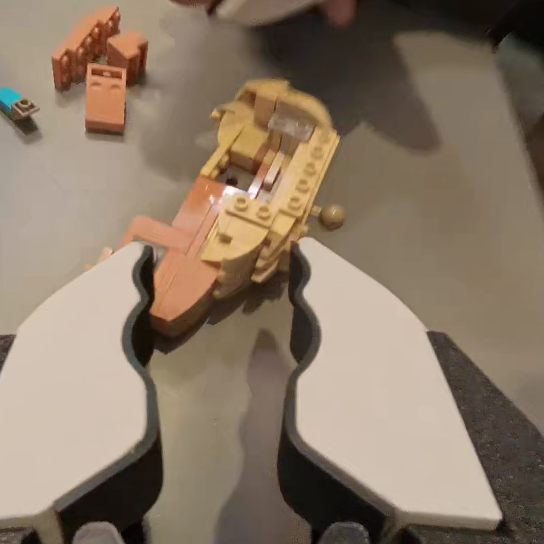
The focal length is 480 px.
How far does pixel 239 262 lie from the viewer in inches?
6.17

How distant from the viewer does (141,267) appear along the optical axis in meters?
0.11

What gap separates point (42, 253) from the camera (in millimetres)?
167

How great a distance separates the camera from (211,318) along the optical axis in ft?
0.58

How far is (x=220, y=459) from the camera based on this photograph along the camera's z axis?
154 mm

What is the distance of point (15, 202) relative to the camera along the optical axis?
0.17 metres

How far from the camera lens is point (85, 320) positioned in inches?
3.64

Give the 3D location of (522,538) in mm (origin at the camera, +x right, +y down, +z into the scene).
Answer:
(30, 33, 62)

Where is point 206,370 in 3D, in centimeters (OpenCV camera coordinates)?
(-2.5, 3.5, 16.7)

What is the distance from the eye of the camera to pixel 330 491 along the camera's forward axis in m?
0.07

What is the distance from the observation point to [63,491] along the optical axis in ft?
0.20

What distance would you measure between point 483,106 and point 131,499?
0.30m

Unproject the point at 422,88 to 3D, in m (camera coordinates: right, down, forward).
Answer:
(0.084, -0.106, 0.291)
